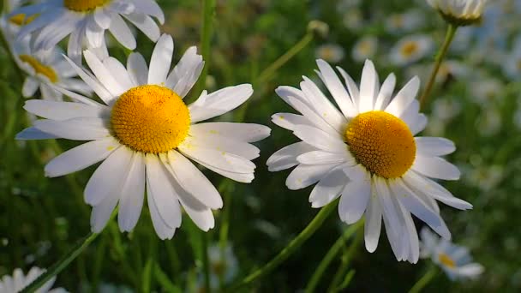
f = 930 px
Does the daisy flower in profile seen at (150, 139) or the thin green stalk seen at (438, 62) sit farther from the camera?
thin green stalk
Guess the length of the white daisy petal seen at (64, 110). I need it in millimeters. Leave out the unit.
17
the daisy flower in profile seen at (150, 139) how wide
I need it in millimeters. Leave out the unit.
48
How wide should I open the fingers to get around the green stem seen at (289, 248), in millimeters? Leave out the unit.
2
